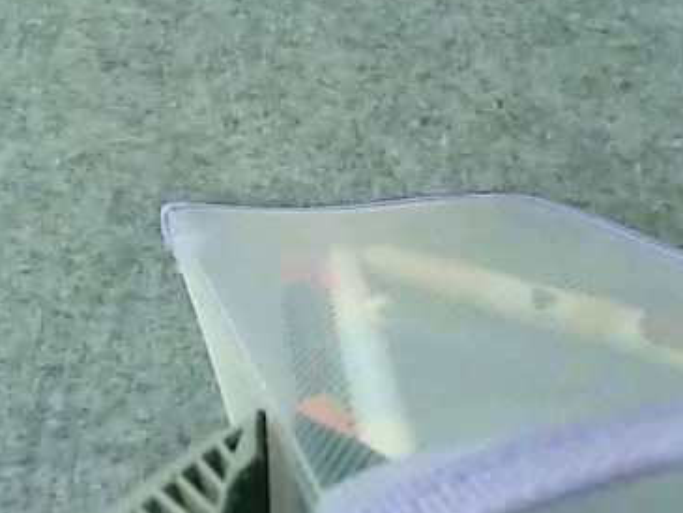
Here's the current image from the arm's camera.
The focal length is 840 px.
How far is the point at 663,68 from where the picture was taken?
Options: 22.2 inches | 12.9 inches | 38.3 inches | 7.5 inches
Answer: 12.9 inches
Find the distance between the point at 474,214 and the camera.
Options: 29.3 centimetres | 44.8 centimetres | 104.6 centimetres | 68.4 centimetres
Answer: 29.3 centimetres
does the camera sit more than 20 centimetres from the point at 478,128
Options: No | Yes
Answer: Yes
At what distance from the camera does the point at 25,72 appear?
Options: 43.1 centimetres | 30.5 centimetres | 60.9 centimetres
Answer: 30.5 centimetres
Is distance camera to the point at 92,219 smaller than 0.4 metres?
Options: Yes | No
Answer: Yes
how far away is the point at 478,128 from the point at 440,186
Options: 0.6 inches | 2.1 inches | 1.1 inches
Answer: 1.1 inches
